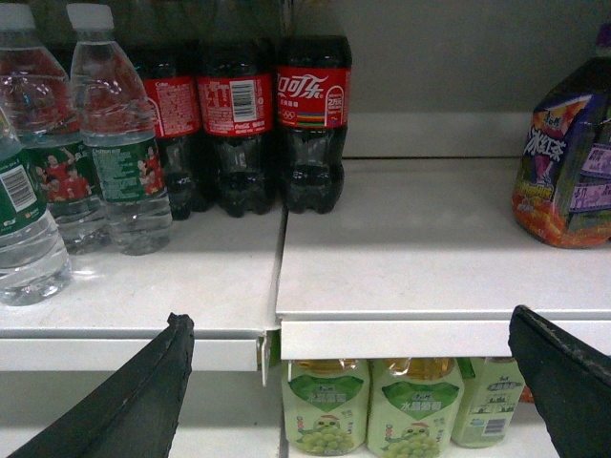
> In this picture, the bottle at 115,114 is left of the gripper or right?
Left, as far as I can tell.
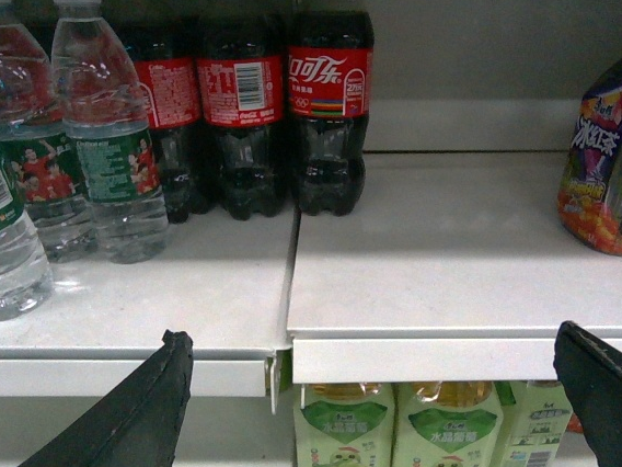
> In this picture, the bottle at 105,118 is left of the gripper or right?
Left, as far as I can tell.
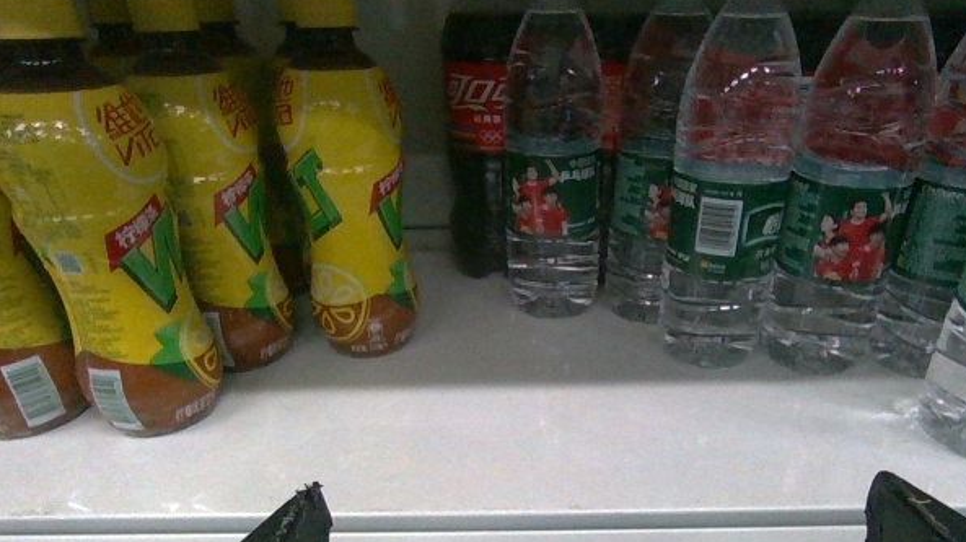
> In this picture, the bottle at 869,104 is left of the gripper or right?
Right, as far as I can tell.
